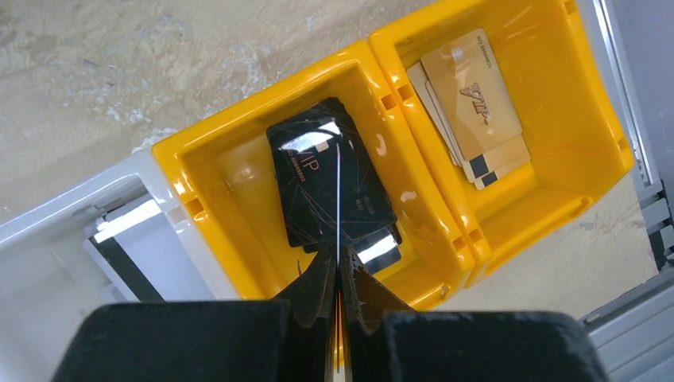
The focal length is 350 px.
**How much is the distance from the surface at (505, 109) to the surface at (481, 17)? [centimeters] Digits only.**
6.9

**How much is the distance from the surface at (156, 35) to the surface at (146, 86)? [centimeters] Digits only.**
3.4

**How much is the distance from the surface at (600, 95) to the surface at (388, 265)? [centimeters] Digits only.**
17.4

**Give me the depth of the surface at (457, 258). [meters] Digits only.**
0.194

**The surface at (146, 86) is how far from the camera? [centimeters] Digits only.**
22.8

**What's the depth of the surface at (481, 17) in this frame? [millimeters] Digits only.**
236

